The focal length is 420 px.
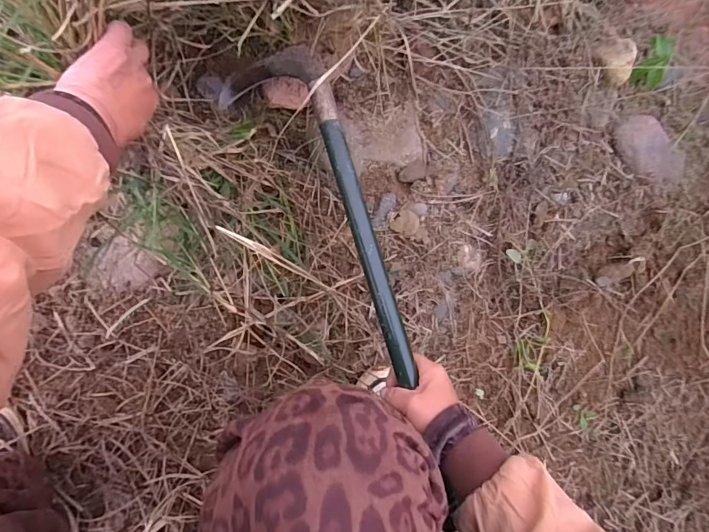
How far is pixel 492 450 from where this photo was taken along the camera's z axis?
0.379m

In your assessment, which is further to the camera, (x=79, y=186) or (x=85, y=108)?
(x=85, y=108)

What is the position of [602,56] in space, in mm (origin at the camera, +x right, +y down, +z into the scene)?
(368, -309, 605)

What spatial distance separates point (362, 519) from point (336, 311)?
38.8 centimetres

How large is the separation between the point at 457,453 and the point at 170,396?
389mm

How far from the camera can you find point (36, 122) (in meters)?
0.243

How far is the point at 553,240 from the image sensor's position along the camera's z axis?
0.626 m

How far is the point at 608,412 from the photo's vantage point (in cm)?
63.1

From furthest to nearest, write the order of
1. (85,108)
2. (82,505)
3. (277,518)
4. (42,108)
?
(82,505) > (85,108) > (42,108) > (277,518)

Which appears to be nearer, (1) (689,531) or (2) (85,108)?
(2) (85,108)

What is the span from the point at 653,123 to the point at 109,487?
0.903 metres

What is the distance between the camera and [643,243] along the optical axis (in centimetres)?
63.4

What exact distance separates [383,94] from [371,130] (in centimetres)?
5.0

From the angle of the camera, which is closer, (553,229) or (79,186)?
(79,186)

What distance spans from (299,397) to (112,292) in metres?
0.410

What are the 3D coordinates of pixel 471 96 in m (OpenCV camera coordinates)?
(0.159, -0.229, 0.563)

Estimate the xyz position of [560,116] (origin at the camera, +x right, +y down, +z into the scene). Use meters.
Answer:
(0.304, -0.220, 0.605)

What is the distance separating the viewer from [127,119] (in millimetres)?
368

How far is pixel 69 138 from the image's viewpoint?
0.260 meters

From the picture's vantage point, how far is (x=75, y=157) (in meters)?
0.262

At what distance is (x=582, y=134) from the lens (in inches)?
23.99

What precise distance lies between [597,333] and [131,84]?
2.218 ft

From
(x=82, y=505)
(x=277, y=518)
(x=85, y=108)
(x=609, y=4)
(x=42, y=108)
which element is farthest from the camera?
(x=609, y=4)
